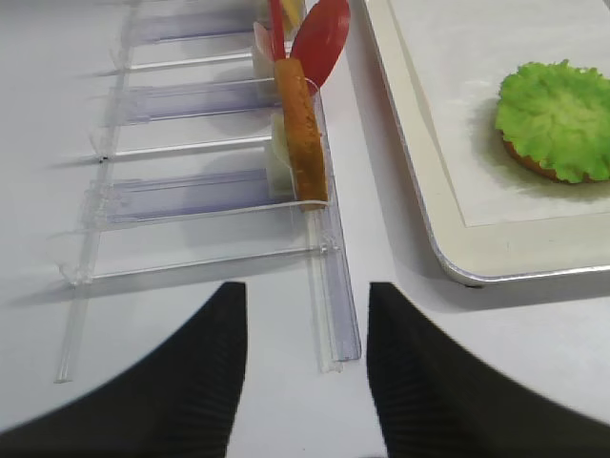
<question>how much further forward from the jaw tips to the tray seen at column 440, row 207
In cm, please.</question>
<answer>20.6 centimetres</answer>
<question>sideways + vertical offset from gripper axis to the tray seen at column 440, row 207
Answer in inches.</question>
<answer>right by 3.8 inches, down by 2.0 inches</answer>
